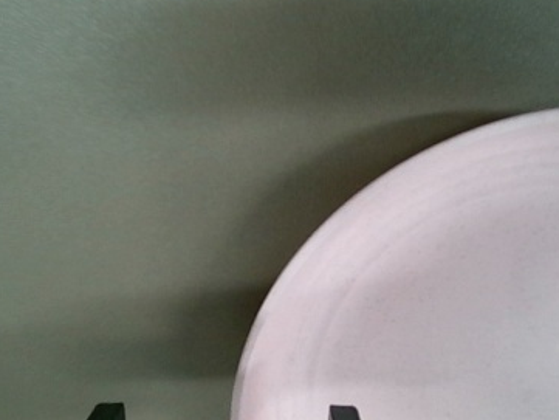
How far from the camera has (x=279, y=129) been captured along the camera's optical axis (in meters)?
0.184

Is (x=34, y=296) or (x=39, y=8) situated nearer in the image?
(x=39, y=8)

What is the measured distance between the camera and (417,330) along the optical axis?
0.200m

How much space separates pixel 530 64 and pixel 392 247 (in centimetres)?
6.8

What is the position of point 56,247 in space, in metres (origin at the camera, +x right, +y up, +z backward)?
(-0.072, -0.012, -0.191)

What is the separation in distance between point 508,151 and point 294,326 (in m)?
0.083

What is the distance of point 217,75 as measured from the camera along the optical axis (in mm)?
179

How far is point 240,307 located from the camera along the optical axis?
0.201m

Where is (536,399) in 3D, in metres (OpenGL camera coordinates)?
(0.090, -0.066, -0.209)

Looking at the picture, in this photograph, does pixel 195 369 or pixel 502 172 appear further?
pixel 195 369

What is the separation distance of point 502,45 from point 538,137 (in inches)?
1.14

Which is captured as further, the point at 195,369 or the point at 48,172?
the point at 195,369

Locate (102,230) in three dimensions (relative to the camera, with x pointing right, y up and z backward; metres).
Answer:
(-0.057, -0.006, -0.190)

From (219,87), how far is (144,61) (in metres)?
0.023

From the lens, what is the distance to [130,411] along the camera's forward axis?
21.0 cm

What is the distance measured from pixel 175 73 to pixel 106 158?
34 mm

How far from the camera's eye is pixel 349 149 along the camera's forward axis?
7.37 inches

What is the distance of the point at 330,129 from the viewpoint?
185mm

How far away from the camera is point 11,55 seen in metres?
0.174

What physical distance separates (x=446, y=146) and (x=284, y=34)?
0.057 meters

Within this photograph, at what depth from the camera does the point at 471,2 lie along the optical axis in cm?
17.6
